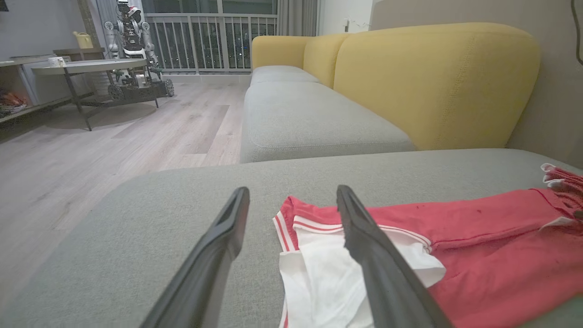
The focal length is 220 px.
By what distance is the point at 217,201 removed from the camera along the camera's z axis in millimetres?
346

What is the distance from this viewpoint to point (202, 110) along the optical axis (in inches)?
84.84

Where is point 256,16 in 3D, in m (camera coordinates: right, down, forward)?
(-0.543, -2.418, 3.360)

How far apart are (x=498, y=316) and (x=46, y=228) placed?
4.147 ft

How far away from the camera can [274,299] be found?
0.702 ft

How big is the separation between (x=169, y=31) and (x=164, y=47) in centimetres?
25.4

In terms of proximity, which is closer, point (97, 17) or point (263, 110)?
point (263, 110)

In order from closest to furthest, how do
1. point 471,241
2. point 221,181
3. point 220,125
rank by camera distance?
point 471,241
point 221,181
point 220,125

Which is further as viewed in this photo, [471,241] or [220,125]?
[220,125]

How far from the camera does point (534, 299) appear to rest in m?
0.197

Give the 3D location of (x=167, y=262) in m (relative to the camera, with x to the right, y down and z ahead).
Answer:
(-0.141, 0.101, 0.249)

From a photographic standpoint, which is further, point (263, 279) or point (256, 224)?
point (256, 224)

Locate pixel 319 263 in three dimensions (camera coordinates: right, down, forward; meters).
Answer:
(0.028, 0.089, 0.221)

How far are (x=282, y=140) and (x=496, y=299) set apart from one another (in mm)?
547

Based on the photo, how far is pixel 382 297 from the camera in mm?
63

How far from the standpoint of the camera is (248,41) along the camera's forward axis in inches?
138.68

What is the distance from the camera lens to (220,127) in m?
1.744

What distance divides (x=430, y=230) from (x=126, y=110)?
8.791 ft

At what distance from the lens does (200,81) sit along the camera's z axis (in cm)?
359.5

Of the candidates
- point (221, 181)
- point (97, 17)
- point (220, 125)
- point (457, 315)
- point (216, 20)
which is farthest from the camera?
point (216, 20)

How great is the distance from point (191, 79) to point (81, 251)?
12.884 ft

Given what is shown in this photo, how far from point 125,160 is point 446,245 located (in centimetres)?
152.4

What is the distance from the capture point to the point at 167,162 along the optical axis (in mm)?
1238
